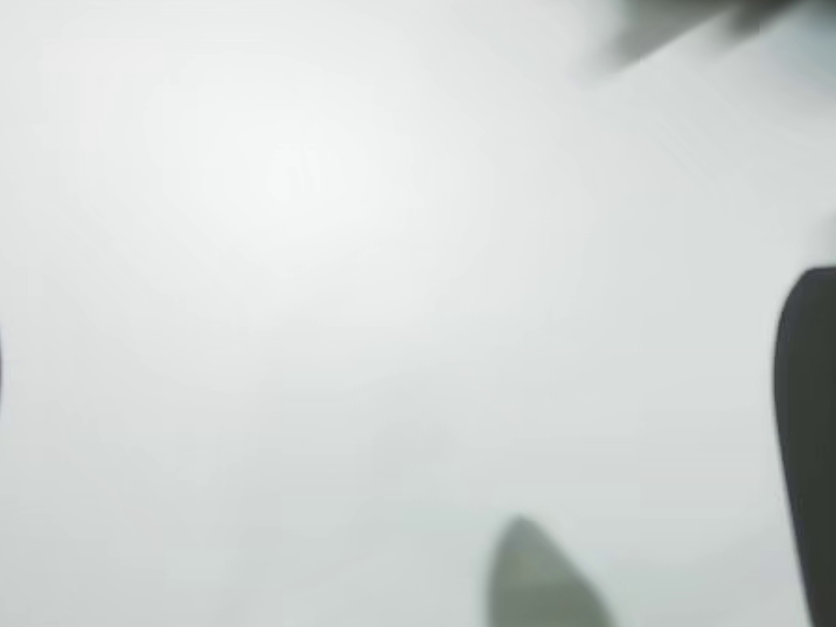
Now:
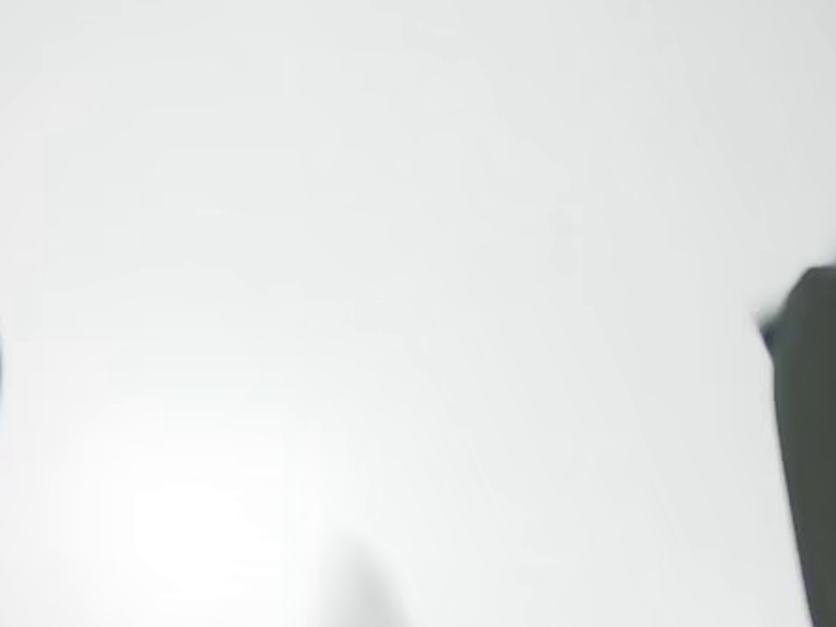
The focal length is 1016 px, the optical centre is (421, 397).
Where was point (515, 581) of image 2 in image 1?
out of view
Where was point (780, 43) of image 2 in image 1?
out of view
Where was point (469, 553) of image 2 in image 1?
out of view
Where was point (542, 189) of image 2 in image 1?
out of view
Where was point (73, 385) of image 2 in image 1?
out of view
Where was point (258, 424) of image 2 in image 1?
out of view
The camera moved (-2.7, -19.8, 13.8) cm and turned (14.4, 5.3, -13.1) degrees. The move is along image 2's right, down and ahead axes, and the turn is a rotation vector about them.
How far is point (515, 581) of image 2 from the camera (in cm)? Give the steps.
In image 1: out of view, so can't triangulate
Estimated depth: about 19.4 cm
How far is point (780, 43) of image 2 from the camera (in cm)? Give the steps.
In image 1: out of view, so can't triangulate
Estimated depth: about 21.5 cm
